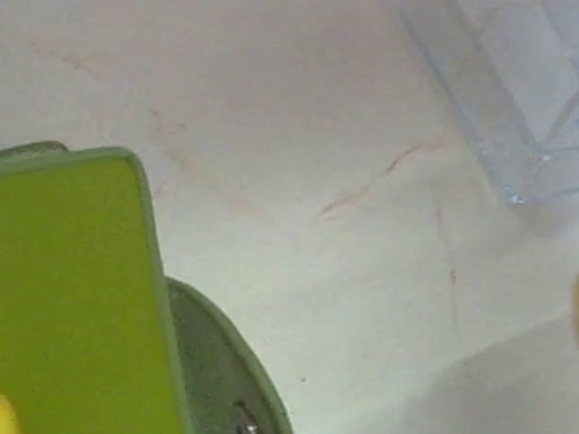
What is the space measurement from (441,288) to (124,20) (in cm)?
10.1

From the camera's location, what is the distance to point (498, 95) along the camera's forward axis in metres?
0.209

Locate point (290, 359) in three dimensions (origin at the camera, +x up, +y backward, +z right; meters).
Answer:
(-0.030, -0.167, 0.001)

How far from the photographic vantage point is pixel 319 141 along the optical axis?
0.173 m

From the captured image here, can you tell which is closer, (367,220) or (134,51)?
(134,51)

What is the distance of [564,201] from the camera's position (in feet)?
0.740

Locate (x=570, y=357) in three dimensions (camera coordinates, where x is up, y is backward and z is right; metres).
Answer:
(-0.043, -0.224, 0.085)

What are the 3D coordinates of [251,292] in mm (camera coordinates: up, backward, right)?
(-15, -163, -7)

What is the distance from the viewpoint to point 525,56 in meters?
0.216

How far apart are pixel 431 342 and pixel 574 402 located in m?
0.065

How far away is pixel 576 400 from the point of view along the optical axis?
225 mm

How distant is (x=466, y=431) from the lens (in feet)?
0.648

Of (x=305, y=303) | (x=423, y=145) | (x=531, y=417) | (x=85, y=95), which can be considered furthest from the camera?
(x=531, y=417)

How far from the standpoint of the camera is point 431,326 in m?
0.191

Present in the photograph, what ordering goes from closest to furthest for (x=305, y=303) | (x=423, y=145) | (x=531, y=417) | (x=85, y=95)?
(x=85, y=95), (x=305, y=303), (x=423, y=145), (x=531, y=417)

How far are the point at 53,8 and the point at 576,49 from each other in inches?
6.25

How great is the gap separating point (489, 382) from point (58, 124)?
0.129 metres

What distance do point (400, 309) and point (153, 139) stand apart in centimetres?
7.4

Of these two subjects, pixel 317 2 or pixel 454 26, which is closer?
pixel 317 2

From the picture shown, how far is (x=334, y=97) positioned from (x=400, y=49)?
2.6 cm

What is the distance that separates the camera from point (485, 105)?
205 mm

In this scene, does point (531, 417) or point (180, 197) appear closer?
point (180, 197)

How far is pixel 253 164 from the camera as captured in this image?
164 millimetres
